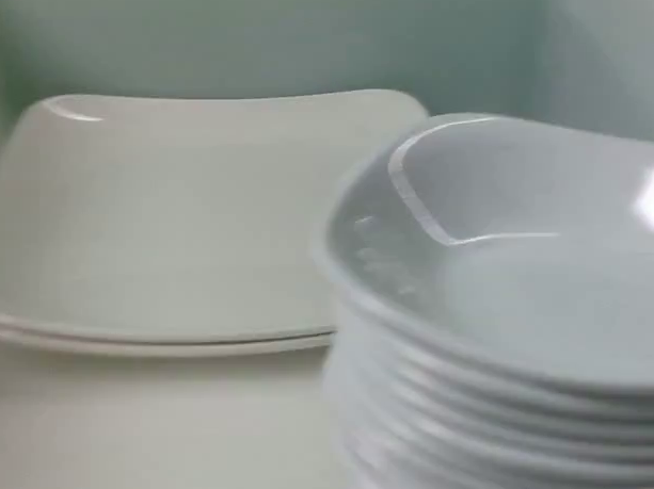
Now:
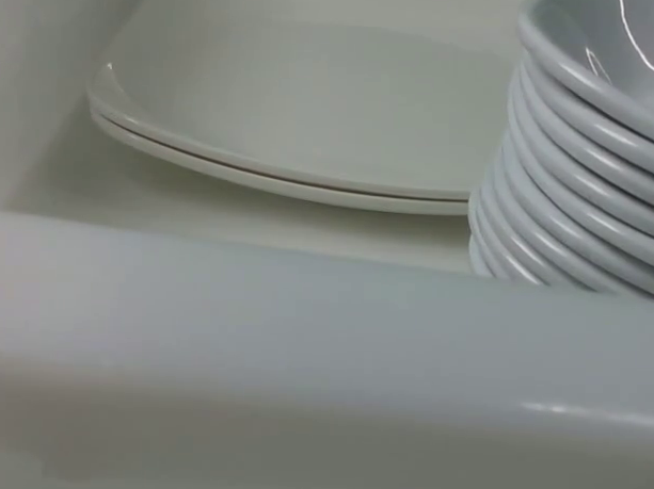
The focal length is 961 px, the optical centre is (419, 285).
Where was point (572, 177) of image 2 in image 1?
[397, 389]
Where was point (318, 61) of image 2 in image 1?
[176, 200]
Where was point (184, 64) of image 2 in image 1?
[41, 234]
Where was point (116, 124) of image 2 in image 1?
out of view
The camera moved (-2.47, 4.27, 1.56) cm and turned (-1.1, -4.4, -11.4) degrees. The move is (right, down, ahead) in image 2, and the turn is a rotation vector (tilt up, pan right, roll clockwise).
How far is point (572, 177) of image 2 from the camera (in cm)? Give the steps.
Same point in image 1: (397, 389)
Lens distortion: small
With the camera's turn undone = (397, 389) rotated by (1.1, 4.4, 11.4) degrees = (452, 371)
Parallax in y = 371 - 177 = 194 px
Pixels from centre = 371 - 285 = 86 px
Depth = (focal length × move down - pixels from centre × move ahead) / parallax = (961 × 4.27 - 86 × 1.56) / 194 = (4103.47 - 134.16) / 194 = 3969.31 / 194 = 20.5 cm
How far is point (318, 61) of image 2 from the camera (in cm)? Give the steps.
Same point in image 1: (176, 200)
Lens distortion: small
With the camera's turn undone = (176, 200) rotated by (1.1, 4.4, 11.4) degrees = (275, 144)
Parallax in y = 144 - 61 = 83 px
Pixels from centre = 144 - 285 = -141 px
Depth = (focal length × move down - pixels from centre × move ahead) / parallax = (961 × 4.27 - (-141) × 1.56) / 83 = (4103.47 - (-219.96)) / 83 = 4323.43 / 83 = 52.1 cm
